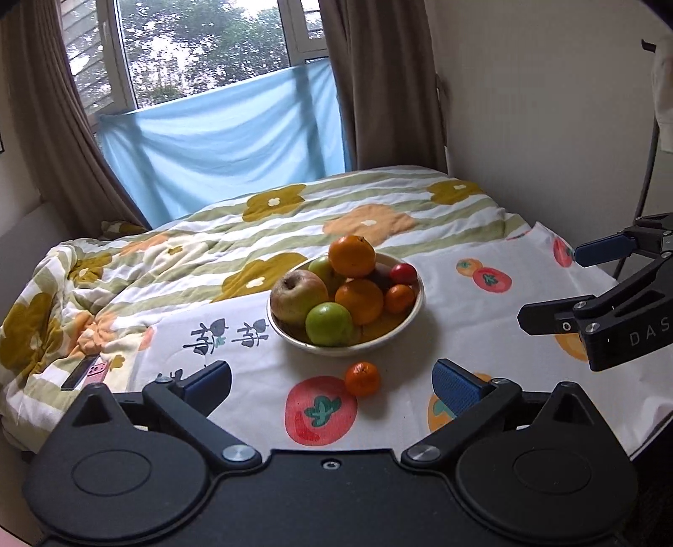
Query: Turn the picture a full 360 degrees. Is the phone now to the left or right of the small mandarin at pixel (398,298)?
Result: left
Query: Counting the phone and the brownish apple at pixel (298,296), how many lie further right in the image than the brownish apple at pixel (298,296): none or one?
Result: none
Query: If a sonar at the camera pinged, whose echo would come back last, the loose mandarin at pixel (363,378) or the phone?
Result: the phone
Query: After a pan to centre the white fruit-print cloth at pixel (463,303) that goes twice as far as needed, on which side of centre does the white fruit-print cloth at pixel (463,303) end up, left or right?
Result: left
